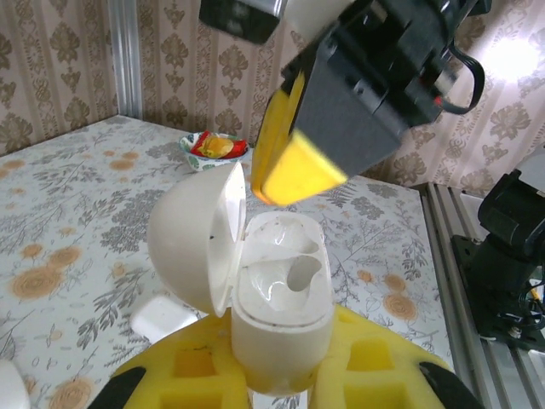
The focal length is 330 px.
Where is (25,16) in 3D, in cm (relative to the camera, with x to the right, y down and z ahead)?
(-41.2, -31.1, 54.4)

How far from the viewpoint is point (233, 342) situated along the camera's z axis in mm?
64

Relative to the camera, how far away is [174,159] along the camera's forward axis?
2.069 feet

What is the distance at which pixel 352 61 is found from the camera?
0.153 m

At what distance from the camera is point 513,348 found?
36.4 centimetres

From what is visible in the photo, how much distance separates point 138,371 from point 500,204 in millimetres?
434

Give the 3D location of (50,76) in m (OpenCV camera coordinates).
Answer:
(-0.420, -0.241, 0.614)

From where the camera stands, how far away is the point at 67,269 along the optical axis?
1.193 feet

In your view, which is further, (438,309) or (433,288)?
(433,288)

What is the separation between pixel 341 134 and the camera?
0.494 ft

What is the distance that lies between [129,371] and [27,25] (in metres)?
0.707

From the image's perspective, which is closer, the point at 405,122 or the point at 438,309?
the point at 405,122

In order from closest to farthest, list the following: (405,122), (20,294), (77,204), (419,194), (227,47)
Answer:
1. (405,122)
2. (20,294)
3. (77,204)
4. (419,194)
5. (227,47)

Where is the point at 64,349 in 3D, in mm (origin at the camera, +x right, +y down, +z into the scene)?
(-184, 126, 287)

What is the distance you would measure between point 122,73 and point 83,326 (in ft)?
2.127

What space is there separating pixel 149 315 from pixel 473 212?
593 mm

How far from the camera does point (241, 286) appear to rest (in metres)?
0.064

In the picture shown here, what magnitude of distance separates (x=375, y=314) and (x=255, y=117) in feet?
1.730

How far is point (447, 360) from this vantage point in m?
0.336

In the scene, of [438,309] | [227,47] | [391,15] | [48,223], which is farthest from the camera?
[227,47]

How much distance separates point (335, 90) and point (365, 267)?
33.9cm

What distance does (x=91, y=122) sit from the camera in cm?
73.9

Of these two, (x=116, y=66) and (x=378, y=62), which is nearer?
(x=378, y=62)
